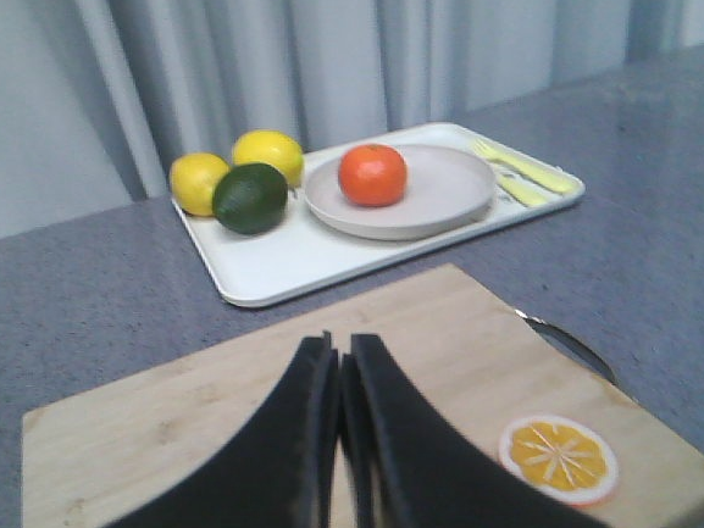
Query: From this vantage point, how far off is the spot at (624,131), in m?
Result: Seen from the camera, the spot at (624,131) lies at a depth of 0.751 meters.
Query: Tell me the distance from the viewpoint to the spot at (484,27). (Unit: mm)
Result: The camera sees the spot at (484,27) at a depth of 847 millimeters.
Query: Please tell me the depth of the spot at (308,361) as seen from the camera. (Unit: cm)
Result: From where the picture was taken, the spot at (308,361) is about 10.9 centimeters away.
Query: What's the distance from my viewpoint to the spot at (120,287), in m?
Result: The depth of the spot at (120,287) is 0.536 meters.
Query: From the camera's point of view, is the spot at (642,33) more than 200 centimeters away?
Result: no
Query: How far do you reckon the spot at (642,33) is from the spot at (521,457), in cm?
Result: Going straight from the spot at (642,33) to the spot at (521,457) covers 93.3 centimeters.
